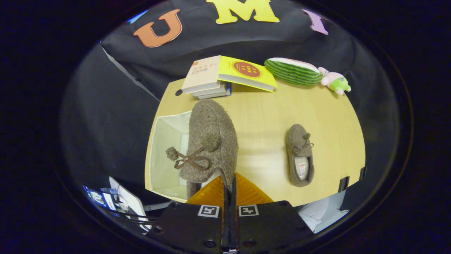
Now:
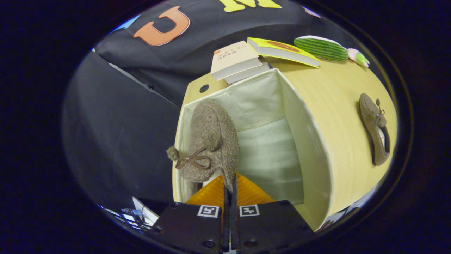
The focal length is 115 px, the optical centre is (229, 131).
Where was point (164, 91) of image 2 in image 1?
[148, 85]
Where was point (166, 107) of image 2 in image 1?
[148, 99]
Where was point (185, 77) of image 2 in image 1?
[168, 76]
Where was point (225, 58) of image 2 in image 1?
[196, 74]
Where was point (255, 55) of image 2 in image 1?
[215, 80]
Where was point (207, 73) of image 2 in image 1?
[185, 77]
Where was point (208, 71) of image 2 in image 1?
[187, 75]
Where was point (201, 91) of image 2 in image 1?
[176, 94]
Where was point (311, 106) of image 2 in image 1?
[244, 124]
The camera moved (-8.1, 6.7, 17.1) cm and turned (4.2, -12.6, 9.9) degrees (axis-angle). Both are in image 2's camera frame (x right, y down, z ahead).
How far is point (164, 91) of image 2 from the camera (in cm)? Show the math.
In image 1: (148, 85)
Lens distortion: too large to triangulate
Depth by eye ~ 73.6 cm
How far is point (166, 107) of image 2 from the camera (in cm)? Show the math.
In image 1: (148, 99)
Lens distortion: too large to triangulate
Depth by eye ~ 75.1 cm
